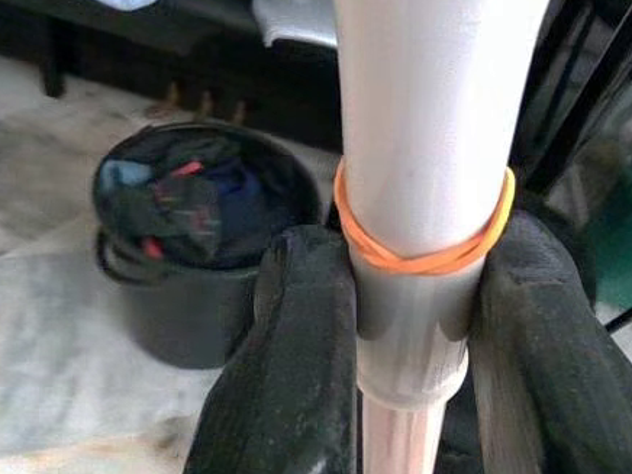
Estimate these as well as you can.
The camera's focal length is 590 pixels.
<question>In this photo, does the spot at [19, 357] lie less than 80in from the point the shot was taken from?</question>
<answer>yes</answer>
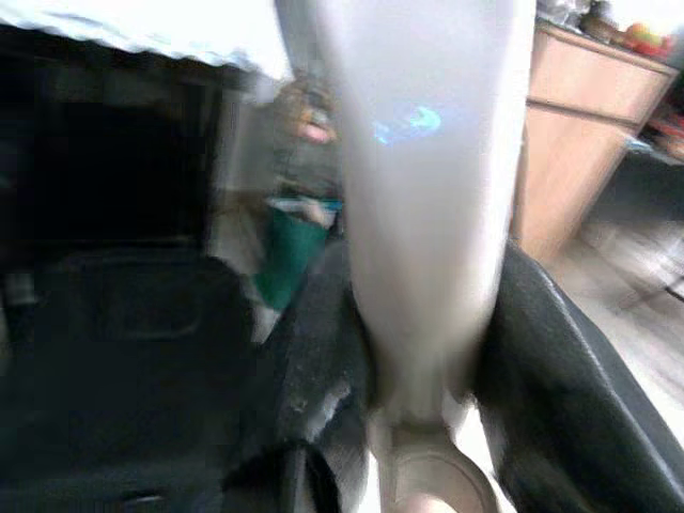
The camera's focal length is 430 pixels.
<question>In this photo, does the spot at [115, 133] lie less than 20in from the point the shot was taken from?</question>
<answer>no</answer>
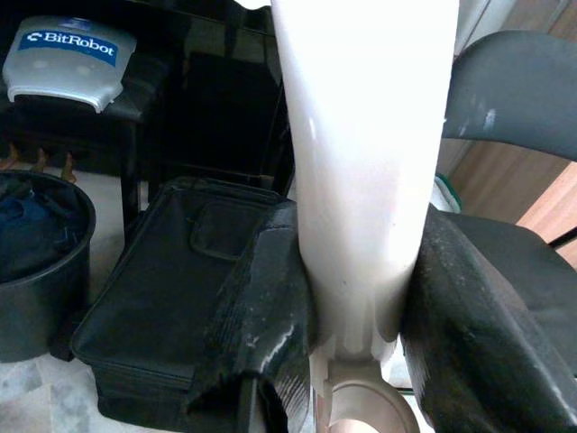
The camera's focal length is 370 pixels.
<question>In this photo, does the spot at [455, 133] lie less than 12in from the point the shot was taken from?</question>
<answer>no</answer>
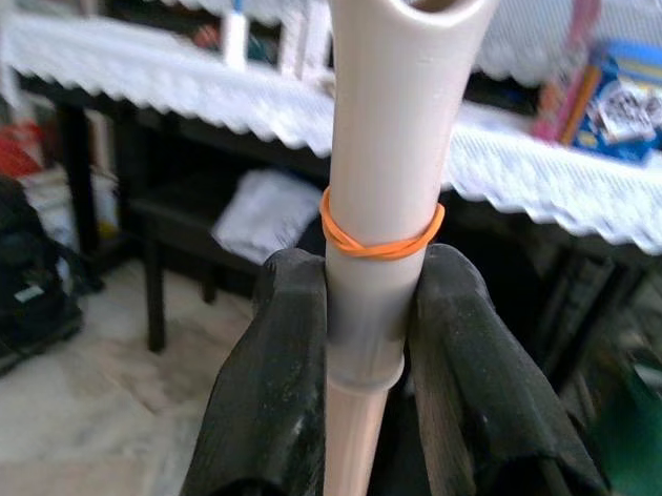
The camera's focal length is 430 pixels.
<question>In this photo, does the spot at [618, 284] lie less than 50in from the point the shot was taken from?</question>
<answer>yes</answer>
